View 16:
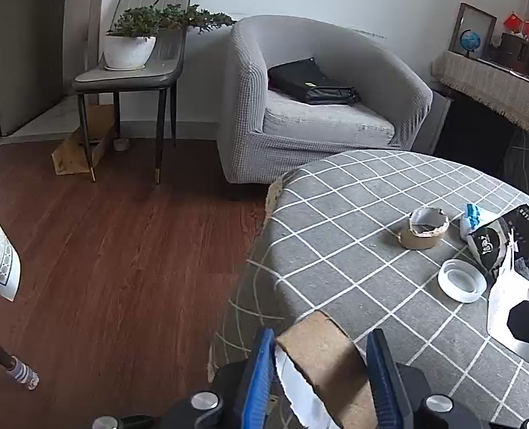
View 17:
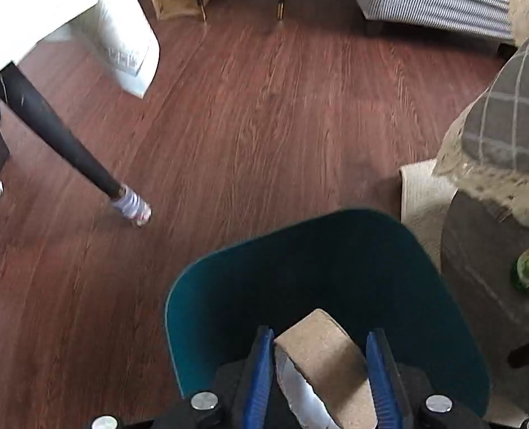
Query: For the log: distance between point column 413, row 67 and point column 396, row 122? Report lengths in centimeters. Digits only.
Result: 30.0
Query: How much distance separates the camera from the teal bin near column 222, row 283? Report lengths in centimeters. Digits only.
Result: 31.7
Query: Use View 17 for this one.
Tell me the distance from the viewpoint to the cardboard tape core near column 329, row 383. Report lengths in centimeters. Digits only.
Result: 10.0
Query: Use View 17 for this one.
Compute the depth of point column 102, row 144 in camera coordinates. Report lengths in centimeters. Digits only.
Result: 79.7
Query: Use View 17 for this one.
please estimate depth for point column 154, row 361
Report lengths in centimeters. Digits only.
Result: 50.0
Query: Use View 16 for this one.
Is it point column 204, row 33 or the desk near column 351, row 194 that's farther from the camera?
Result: point column 204, row 33
